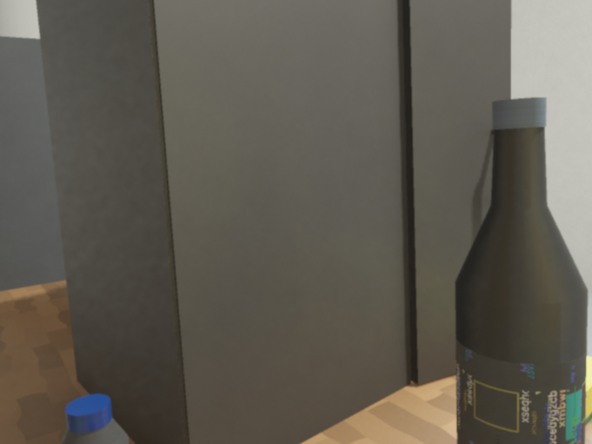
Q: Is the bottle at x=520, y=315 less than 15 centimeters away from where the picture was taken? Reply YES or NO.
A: NO
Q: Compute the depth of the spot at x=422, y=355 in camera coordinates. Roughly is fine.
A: about 57 centimeters
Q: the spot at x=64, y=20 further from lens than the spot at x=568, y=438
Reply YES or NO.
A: YES
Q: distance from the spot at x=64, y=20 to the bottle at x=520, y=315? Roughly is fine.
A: about 49 centimeters
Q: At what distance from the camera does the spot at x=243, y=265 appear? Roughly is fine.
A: about 42 centimeters
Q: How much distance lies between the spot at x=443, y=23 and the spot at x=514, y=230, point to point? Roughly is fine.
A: about 33 centimeters
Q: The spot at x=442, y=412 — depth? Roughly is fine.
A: about 52 centimeters
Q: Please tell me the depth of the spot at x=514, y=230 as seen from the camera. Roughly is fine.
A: about 30 centimeters
